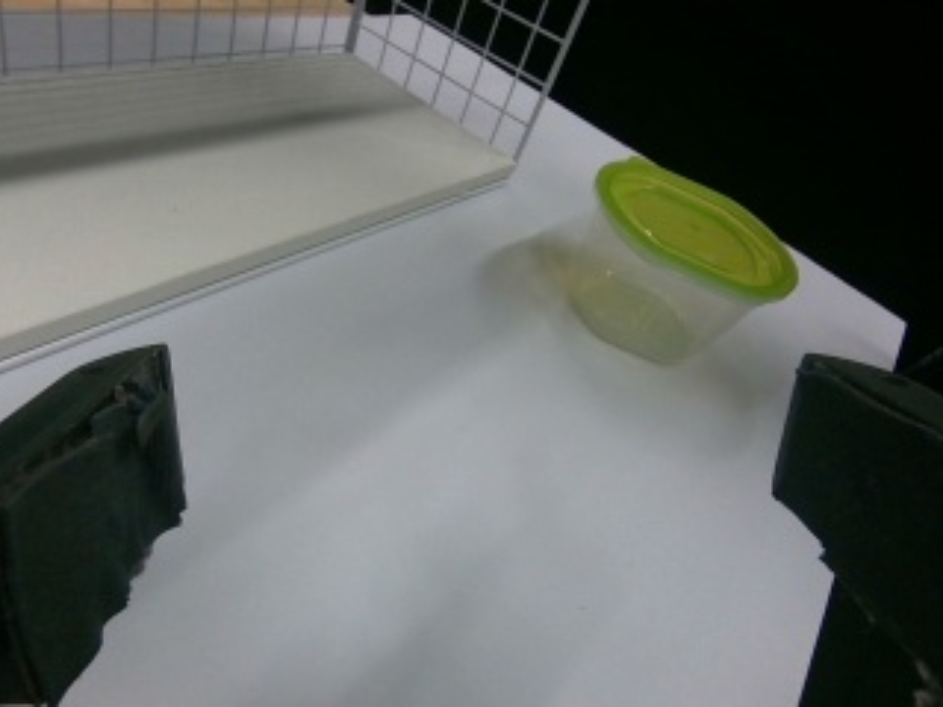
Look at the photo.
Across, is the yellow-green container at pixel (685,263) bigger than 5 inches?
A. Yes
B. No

B

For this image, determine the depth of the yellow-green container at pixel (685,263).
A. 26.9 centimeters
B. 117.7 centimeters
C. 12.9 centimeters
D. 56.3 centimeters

A

